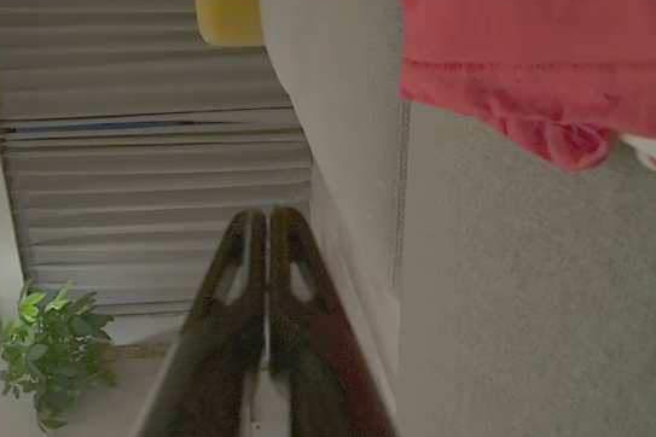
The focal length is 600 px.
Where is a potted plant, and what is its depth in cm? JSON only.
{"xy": [53, 356], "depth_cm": 338.7}
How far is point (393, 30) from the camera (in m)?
0.56
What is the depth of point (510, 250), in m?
0.24
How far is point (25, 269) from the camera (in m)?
4.17
